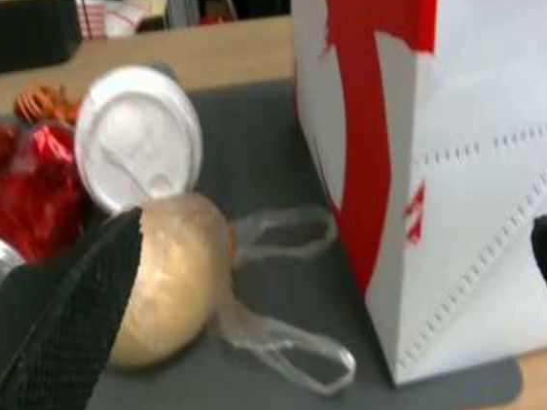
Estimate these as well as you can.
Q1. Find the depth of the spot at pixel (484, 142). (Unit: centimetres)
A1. 19.4

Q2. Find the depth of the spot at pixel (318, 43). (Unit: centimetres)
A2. 27.2

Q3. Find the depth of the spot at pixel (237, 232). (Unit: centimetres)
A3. 35.6

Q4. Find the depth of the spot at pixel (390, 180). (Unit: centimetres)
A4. 20.9

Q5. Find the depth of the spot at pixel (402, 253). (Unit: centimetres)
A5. 20.8

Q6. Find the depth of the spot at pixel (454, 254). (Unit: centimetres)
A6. 21.1

